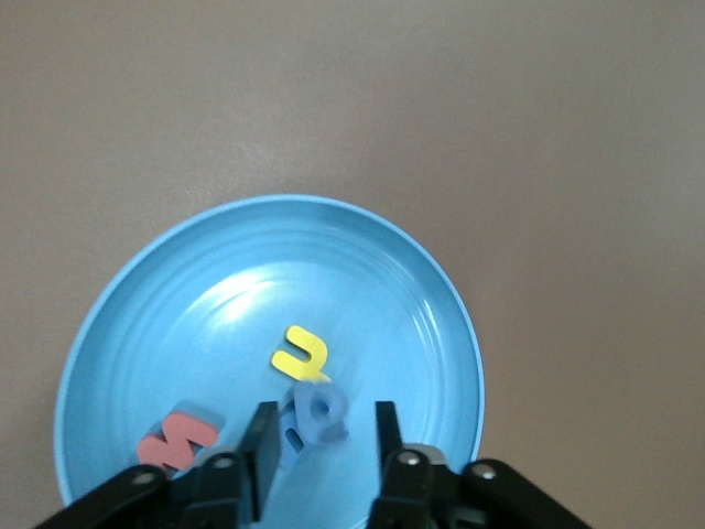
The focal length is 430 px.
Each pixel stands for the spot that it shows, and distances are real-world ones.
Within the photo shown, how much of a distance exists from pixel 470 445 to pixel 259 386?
115mm

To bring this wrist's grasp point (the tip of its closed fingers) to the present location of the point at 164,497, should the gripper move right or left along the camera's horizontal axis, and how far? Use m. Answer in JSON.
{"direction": "left", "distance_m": 0.037}

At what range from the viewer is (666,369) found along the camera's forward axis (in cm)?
30.7

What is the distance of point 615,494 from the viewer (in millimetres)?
282

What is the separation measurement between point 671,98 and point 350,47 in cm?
26.9

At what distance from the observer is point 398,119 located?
0.258 meters

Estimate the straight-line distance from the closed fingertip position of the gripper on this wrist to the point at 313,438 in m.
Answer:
0.059

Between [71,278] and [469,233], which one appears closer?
[71,278]

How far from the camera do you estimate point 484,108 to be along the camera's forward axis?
279mm

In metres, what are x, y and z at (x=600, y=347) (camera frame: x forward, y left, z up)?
(0.289, -0.168, -0.056)

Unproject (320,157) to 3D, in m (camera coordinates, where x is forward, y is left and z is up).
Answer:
(0.240, 0.020, 0.061)

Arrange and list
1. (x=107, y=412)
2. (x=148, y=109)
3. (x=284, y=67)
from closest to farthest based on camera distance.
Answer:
(x=107, y=412) → (x=148, y=109) → (x=284, y=67)

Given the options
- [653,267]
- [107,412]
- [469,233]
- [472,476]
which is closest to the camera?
[472,476]

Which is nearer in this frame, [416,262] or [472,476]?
[472,476]

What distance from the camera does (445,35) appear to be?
0.275 metres

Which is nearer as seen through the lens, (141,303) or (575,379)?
(141,303)

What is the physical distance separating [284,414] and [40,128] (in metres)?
0.179

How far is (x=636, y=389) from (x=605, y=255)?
97 millimetres

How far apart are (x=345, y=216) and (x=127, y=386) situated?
129 millimetres

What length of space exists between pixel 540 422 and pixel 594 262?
11.6 cm

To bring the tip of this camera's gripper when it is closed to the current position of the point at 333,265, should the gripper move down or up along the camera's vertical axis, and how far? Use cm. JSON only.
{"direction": "up", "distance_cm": 6.0}

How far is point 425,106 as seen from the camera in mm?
265

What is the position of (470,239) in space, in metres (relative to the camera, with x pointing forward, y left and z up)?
(0.265, -0.072, 0.016)

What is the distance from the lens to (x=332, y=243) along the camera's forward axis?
0.737ft

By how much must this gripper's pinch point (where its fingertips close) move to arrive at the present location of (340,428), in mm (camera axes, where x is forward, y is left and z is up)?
(57, -4, -24)

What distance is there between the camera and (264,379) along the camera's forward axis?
0.214m

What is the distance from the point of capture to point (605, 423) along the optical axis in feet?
0.933
